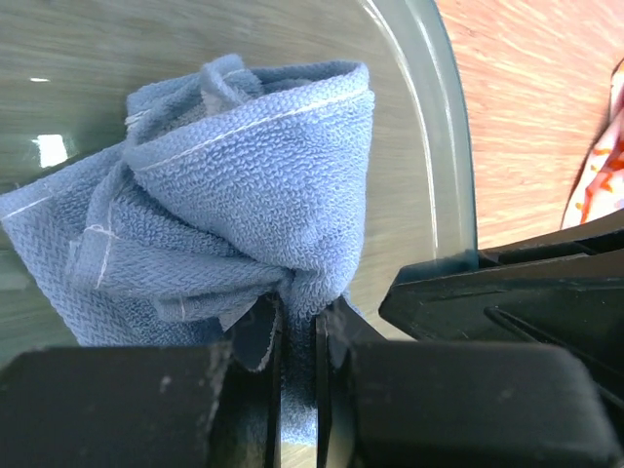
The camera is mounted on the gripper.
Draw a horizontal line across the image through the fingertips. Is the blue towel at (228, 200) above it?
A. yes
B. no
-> A.
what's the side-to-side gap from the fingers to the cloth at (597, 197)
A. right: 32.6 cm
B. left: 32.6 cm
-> A.
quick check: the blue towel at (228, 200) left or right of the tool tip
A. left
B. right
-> A.
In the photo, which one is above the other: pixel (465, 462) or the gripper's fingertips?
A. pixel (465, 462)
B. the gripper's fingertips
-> B.
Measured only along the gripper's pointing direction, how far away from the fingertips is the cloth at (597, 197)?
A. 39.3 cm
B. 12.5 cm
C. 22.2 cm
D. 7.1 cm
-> C.
